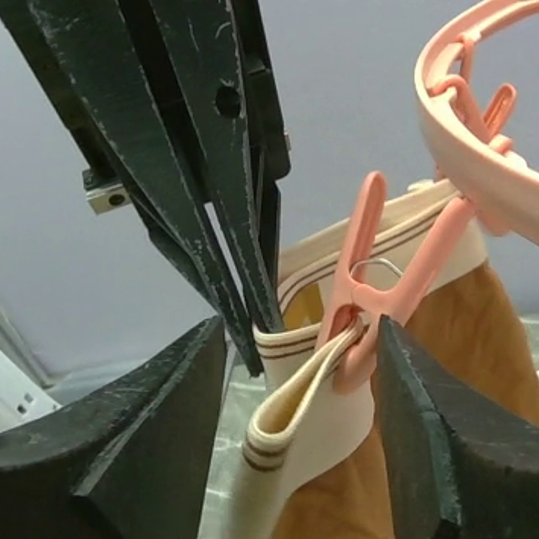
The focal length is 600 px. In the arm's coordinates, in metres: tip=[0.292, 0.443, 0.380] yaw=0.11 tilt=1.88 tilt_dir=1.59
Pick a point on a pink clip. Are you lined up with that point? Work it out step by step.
Pink clip: at (354, 298)
Spot straight below the gripper: (330, 415)
Gap right in the picture: about 0.012 m
Gap up in the picture: about 0.021 m
Picture right, in the arm's axes = (cos(yaw), sin(yaw)) = (cos(0.11), sin(0.11)) = (0.994, 0.110)
Picture up, in the arm's axes = (-sin(yaw), cos(yaw)) = (-0.110, 0.994)
Move = gap right * picture right + gap up * picture up = 0.012 * (0.994, 0.110) + 0.021 * (-0.110, 0.994) = (0.010, 0.022) m
New position = tip + move = (0.292, 0.443) + (0.010, 0.022) = (0.302, 0.465) m
Length of the move = sqrt(0.010^2 + 0.022^2) = 0.024 m
Lined up (within 0.02 m)? 0.024 >= 0.02, so no
